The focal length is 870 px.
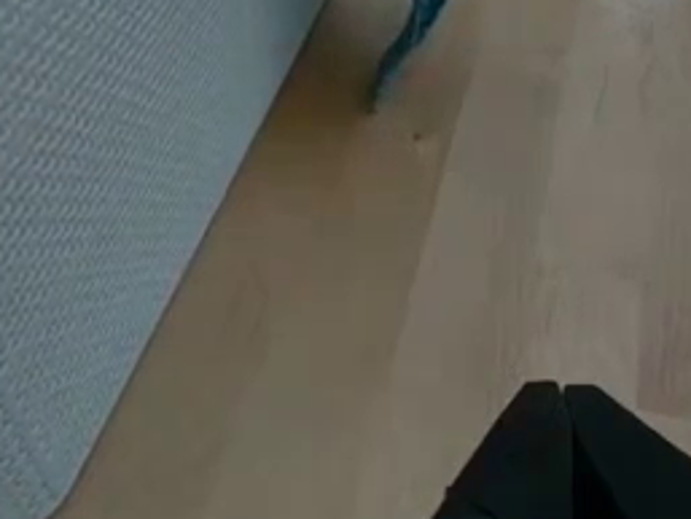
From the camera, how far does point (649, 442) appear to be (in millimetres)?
83

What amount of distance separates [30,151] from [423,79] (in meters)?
0.234

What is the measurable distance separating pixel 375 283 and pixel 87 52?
139 mm

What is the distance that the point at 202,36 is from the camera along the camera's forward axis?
0.896 ft

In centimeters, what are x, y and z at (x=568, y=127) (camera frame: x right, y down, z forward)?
(9.9, -5.8, 37.6)

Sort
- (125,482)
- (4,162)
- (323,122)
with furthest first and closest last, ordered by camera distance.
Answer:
1. (323,122)
2. (125,482)
3. (4,162)

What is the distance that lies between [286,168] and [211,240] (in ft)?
0.155

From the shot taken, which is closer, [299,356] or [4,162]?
[4,162]

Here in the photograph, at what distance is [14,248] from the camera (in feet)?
0.639

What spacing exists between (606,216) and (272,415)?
155mm

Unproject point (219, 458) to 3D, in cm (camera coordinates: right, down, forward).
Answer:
(-3.6, 5.9, 26.8)

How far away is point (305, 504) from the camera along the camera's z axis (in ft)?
0.843

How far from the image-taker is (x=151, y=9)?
0.233 m

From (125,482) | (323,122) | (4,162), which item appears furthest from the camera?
(323,122)

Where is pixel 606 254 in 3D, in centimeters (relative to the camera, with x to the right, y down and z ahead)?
(10.1, -0.2, 32.5)

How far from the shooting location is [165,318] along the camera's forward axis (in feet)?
0.993

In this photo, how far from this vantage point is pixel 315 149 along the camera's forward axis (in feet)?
1.189

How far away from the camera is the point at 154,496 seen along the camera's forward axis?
26.0 cm

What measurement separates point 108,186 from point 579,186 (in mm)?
195

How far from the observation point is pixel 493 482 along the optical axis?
2.98 inches

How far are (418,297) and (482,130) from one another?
0.099 metres

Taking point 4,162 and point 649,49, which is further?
point 649,49
